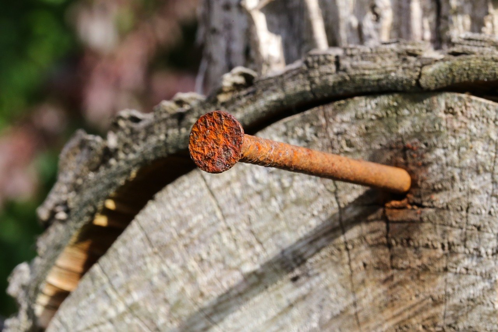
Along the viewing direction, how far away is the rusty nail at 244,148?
14.1 centimeters.
